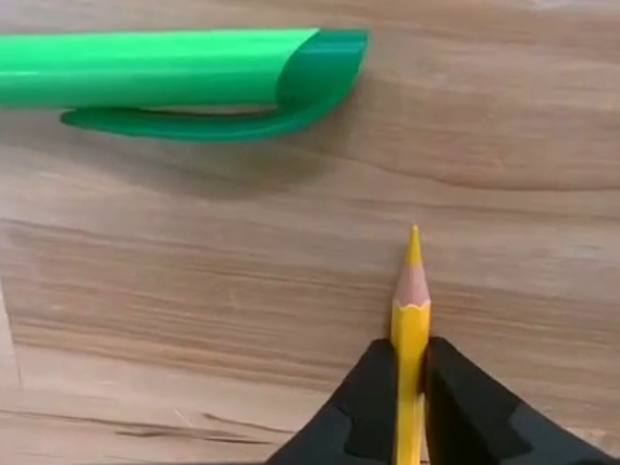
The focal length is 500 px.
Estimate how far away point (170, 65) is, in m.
0.084
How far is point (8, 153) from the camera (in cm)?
10.3
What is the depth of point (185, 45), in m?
0.084
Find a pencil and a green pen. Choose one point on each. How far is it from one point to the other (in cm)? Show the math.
Pencil: pixel (411, 299), depth ≈ 10.2 cm
Green pen: pixel (260, 60), depth ≈ 8.3 cm
Offset across the image ≈ 4.9 cm
Depth offset = 10.2 - 8.3 = 1.9 cm
Total distance = √(offset across the image² + depth offset²) = √(4.9² + 1.9²) = 5.3 cm
